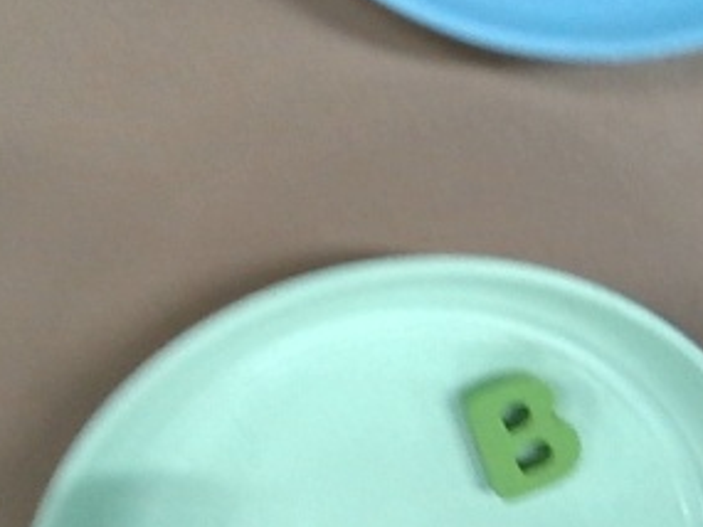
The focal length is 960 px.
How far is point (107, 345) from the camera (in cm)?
23.3
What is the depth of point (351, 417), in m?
0.235
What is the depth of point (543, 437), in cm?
23.6
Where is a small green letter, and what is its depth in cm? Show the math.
Pixel: (526, 444)
Edge pixels: (494, 380), (546, 484)
Size in the image = √((546 - 494)² + (484 - 380)²) = 116 px
True size ≈ 2.9 cm
Depth = focal length × true size / size in the image = 960 × 2.9 / 116 = 24.0 cm
